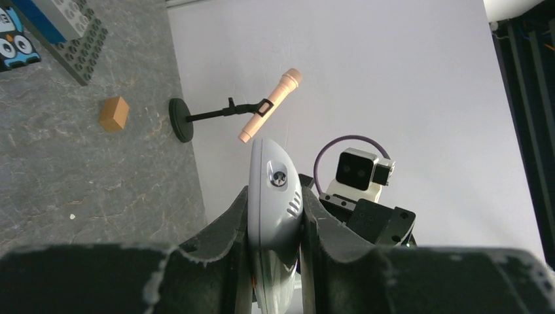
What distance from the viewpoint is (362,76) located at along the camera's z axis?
2.755 ft

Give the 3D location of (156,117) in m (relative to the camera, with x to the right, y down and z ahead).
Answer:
(-0.267, -0.084, 0.596)

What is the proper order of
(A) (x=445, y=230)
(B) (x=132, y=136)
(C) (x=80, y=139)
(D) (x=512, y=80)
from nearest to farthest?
1. (C) (x=80, y=139)
2. (B) (x=132, y=136)
3. (A) (x=445, y=230)
4. (D) (x=512, y=80)

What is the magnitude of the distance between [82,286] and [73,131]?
404 mm

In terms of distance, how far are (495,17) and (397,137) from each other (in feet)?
5.650

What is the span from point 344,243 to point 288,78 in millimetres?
684

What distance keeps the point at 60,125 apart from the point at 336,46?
0.729 metres

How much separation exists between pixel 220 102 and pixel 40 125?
1.854ft

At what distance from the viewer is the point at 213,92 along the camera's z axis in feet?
2.795

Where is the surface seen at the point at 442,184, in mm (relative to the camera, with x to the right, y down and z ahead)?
(472, 80, 822)

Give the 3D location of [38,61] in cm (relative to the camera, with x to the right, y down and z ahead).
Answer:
(-26.3, -10.4, 30.2)

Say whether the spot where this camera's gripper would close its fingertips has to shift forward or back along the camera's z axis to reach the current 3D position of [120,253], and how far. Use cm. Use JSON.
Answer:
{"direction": "back", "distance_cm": 11.5}

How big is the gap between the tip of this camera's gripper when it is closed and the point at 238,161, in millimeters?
706

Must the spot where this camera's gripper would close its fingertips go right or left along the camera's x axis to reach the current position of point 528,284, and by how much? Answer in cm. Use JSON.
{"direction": "right", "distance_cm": 3.1}

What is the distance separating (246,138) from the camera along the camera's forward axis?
2.292 feet

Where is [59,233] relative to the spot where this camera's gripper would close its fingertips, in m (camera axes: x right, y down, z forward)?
(-0.240, 0.063, 0.155)

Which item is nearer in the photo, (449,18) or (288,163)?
(288,163)

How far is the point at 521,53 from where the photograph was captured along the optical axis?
184.9 cm

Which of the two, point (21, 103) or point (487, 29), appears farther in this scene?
point (487, 29)

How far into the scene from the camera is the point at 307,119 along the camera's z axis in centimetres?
84.2

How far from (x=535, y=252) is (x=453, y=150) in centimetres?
37.4

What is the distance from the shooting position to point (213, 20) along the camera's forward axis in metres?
0.861

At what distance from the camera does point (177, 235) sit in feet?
1.918

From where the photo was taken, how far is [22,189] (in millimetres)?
272

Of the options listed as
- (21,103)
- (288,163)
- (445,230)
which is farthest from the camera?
(445,230)

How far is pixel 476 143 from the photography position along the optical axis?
0.821 metres

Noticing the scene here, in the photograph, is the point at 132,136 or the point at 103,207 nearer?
the point at 103,207
